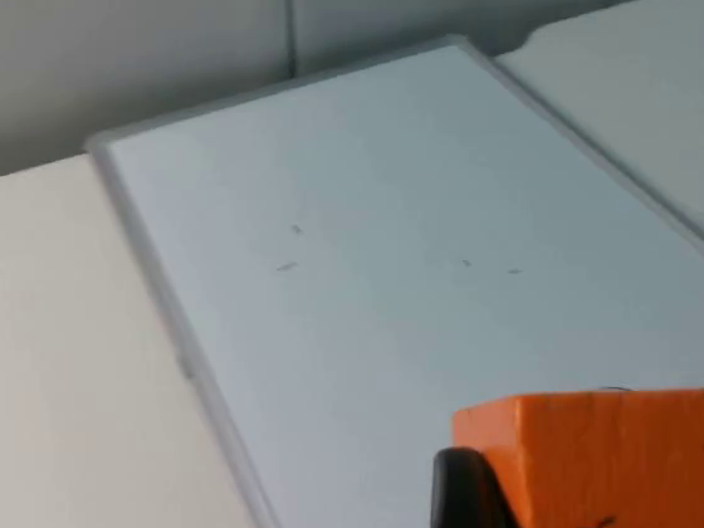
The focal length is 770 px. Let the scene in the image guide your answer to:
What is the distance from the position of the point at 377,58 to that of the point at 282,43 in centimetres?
9.8

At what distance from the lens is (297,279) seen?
573 mm

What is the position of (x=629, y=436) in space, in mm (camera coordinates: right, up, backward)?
(38, -23, -104)

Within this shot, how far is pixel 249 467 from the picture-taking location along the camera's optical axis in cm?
46.5

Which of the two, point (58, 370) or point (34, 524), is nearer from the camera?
point (34, 524)

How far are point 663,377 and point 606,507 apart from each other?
0.441 m

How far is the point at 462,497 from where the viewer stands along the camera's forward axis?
0.095 m

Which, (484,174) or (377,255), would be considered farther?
(484,174)

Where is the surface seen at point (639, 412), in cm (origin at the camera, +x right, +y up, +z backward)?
(3.9, -2.0, -10.5)

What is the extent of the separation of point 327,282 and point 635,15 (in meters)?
0.521

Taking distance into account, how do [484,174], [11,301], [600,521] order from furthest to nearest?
[484,174], [11,301], [600,521]

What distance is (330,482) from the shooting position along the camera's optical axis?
457 mm

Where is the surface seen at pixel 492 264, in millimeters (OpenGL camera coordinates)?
(106, 0, -580)

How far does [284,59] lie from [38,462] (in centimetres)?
46.0

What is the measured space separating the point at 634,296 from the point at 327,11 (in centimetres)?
40.6

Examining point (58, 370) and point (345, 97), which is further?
point (345, 97)

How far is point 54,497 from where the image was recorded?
1.503 feet

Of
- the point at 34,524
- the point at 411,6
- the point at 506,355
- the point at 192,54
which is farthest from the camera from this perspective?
the point at 411,6

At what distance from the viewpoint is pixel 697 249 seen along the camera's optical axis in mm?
589

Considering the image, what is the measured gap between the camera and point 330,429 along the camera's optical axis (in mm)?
482

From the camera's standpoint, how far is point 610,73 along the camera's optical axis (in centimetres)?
77.5

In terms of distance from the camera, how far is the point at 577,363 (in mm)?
514

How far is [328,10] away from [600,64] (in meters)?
0.278
